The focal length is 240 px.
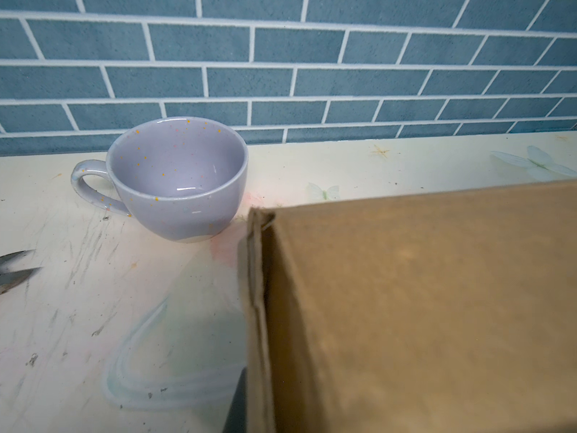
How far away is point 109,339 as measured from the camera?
0.17m

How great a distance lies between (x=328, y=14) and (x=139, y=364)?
1.345 feet

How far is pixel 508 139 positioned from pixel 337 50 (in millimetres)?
364

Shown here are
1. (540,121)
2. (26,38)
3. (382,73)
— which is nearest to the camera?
(26,38)

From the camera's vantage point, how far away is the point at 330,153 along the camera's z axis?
0.39 meters

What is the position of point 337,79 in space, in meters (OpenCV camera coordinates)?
(0.069, -0.189, 0.392)

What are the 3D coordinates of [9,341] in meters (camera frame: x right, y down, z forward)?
(-0.212, 0.087, 0.151)

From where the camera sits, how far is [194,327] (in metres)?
0.18

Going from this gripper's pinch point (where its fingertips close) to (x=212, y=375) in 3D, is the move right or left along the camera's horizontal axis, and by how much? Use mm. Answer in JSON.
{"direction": "left", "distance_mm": 42}

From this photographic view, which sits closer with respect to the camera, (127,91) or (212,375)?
(212,375)

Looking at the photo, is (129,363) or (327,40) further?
(327,40)

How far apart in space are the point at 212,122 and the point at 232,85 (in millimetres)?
137

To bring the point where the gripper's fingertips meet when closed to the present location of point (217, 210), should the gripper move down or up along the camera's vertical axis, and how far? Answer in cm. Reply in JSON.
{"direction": "up", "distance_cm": 6.2}

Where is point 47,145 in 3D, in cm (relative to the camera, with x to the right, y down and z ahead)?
(-35.7, -10.0, 32.4)

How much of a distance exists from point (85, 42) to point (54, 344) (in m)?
0.31

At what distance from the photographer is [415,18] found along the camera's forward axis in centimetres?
37.0

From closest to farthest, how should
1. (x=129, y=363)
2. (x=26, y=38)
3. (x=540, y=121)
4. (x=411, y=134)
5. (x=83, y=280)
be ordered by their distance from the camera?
(x=129, y=363) < (x=83, y=280) < (x=26, y=38) < (x=411, y=134) < (x=540, y=121)

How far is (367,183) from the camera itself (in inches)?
13.88

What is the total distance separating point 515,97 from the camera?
1.690ft

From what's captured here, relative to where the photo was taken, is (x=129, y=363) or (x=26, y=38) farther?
(x=26, y=38)

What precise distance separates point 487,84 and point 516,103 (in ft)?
0.32

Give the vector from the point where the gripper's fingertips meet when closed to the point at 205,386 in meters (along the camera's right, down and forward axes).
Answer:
(-0.046, 0.055, 0.069)

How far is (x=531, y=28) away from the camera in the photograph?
0.43 m

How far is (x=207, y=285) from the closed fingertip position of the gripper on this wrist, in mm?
136

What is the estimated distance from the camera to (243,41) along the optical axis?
32.2cm

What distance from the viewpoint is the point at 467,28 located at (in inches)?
15.78

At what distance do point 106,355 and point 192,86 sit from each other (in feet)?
1.05
